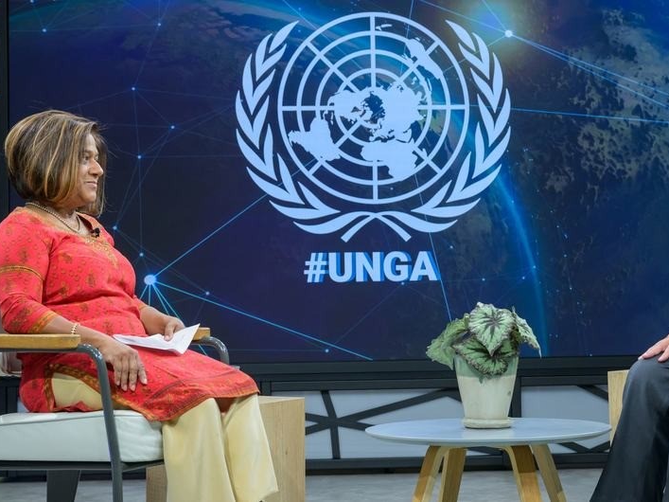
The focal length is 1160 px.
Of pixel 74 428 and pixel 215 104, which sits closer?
pixel 74 428

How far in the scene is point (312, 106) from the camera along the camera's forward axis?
499cm

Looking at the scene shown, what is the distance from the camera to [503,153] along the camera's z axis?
4.97 meters

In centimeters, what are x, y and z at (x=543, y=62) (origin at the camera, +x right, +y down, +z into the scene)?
(91, -82, 498)

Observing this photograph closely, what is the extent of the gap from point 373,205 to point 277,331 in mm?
680

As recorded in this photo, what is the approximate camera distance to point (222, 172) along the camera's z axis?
5.00 meters

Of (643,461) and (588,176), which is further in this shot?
(588,176)

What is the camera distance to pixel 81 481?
5205mm

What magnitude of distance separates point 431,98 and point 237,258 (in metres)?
1.08

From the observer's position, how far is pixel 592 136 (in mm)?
4962

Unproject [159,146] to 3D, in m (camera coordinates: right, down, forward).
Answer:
(-0.75, -0.45, 5.01)

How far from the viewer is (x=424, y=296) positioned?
496cm

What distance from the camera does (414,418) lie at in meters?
4.98

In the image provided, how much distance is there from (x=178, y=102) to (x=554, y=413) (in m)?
2.11

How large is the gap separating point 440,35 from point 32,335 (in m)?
2.72

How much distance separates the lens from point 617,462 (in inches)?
118

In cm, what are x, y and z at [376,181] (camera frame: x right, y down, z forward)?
(18, -30, 498)

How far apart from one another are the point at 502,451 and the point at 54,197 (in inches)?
103

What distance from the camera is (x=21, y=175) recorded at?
311 centimetres

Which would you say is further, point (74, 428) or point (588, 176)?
point (588, 176)

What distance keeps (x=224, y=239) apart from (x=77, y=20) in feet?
3.69
